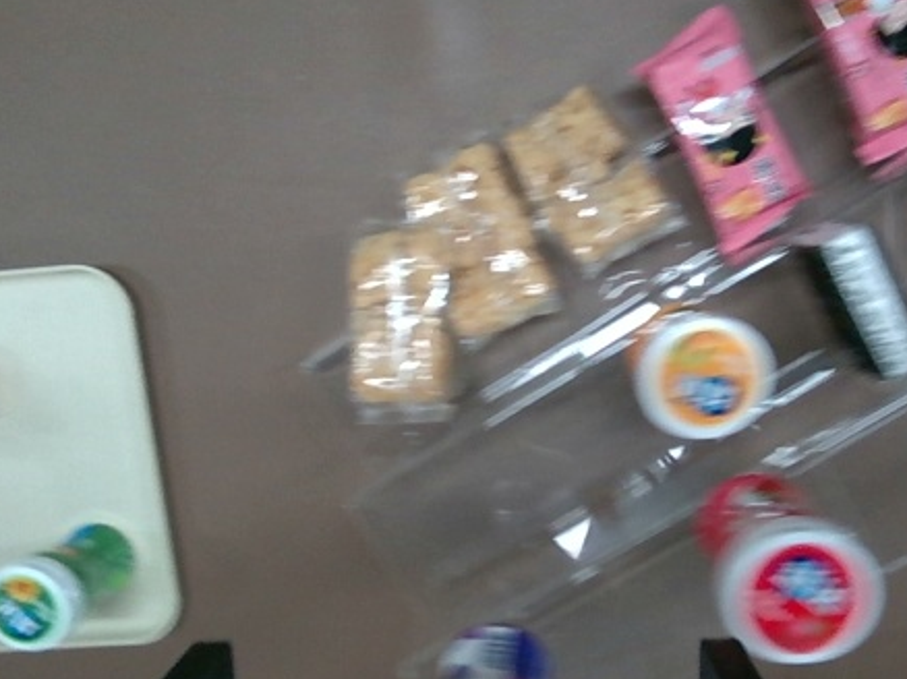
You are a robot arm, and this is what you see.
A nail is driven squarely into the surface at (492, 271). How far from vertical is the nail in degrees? 20°
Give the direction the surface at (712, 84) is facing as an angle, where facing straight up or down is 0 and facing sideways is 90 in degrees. 3°
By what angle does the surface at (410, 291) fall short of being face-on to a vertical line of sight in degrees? 13°
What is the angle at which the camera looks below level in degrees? 80°
